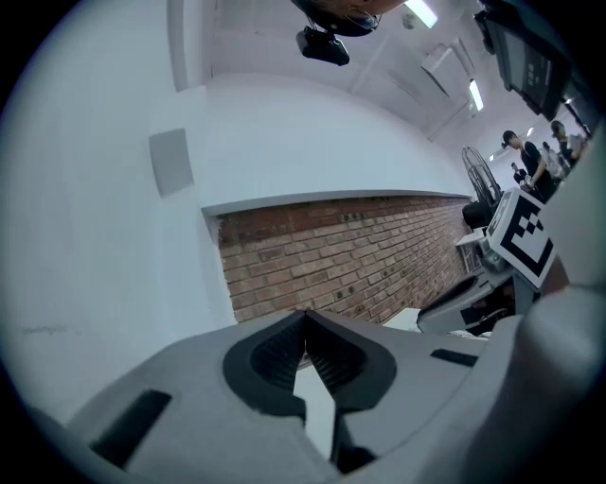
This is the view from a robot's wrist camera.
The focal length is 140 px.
[request] Please verify whether the lens is less than 100 cm from the spot at pixel column 326, row 305.
[reply] Yep.
[request] Depth check: which is nearer the camera, the spot at pixel column 394, row 179 or the spot at pixel column 384, row 289?
[reply] spot at pixel column 384, row 289
[request] The spot at pixel column 407, row 300 is how far from the camera, in centimetres? Leave out the unit.
[reply] 85.5
[request] Check which of the spot at pixel column 335, row 173 and the spot at pixel column 415, row 208 is farther from the camera.
[reply] spot at pixel column 415, row 208
[request] How far is the spot at pixel column 423, row 216 from me, looking through this camera, in centimetres? Leave out the unit.
[reply] 122.5
[request] how far is the spot at pixel column 335, row 173 from the spot at pixel column 415, row 208 in real life
Use centimetres. Leave out the unit.
[reply] 104.4
